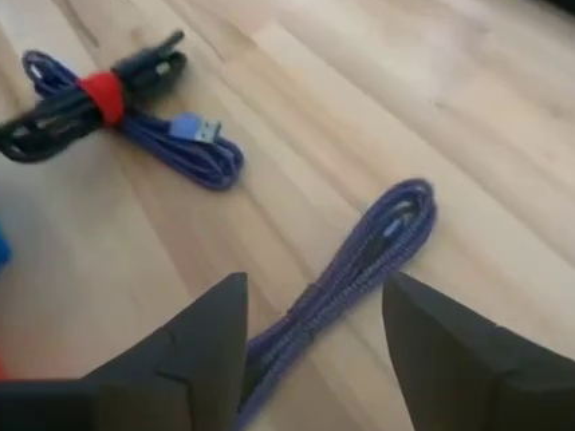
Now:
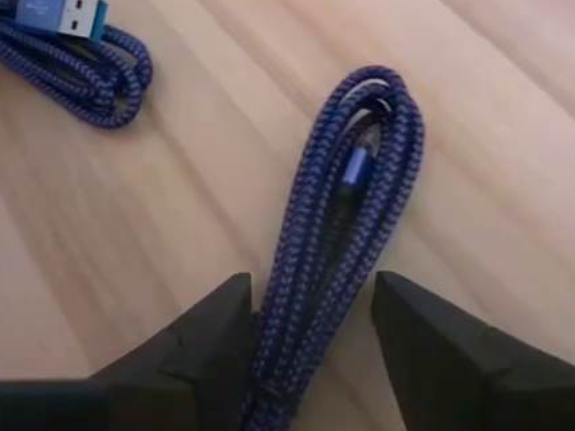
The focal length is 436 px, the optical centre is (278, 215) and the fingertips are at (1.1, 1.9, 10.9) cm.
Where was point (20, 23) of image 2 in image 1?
[171, 135]
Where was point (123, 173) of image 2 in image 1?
[225, 215]
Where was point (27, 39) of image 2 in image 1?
[173, 143]
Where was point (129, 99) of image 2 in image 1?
[230, 176]
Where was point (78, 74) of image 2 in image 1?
[200, 160]
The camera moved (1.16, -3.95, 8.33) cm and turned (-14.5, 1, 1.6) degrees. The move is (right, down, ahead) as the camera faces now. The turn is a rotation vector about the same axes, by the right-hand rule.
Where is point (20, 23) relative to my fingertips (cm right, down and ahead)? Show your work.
In image 1: (171, 135)
Lens distortion: small
Corrected for the turn = (171, 135) rotated by (14.5, -1, -1.6) degrees = (150, 15)
Shift in x = 150 - 20 = 130 px
Pixels from centre = 150 - 278 = -128 px
Depth = (focal length · move right - pixels from centre · move ahead) / shift = (436 · 1.16 - (-128) · 8.33) / 130 = (505.76 - (-1066.24)) / 130 = 1572 / 130 = 12.1 cm
Right of the camera = (x - centre x) · depth / focal length = (20 - 278) · 12.1 / 436 = -7.2 cm
Down from the camera = (y - centre y) · depth / focal length = (23 - 215) · 12.1 / 436 = -5.3 cm
From the fingertips = (right, down, depth) - fingertips = (-7.2, -5.3, 12.1) - (1.1, 1.9, 10.9) = (-8.3, -7.2, 1.2) cm
Would the fingertips close on that exact spot? no
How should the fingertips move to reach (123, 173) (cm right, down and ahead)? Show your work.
In image 1: (225, 215)
Lens distortion: small
Corrected for the turn = (225, 215) rotated by (14.5, -1, -1.6) degrees = (214, 104)
Shift in x = 214 - 123 = 91 px
Pixels from centre = 214 - 278 = -64 px
Depth = (focal length · move right - pixels from centre · move ahead) / shift = (436 · 1.16 - (-64) · 8.33) / 91 = (505.76 - (-533.12)) / 91 = 1038.88 / 91 = 11.4 cm
Right of the camera = (x - centre x) · depth / focal length = (123 - 278) · 11.4 / 436 = -4.1 cm
Down from the camera = (y - centre y) · depth / focal length = (173 - 215) · 11.4 / 436 = -1.1 cm
From the fingertips = (right, down, depth) - fingertips = (-4.1, -1.1, 11.4) - (1.1, 1.9, 10.9) = (-5.2, -3.0, 0.5) cm
Would the fingertips close on that exact spot? no
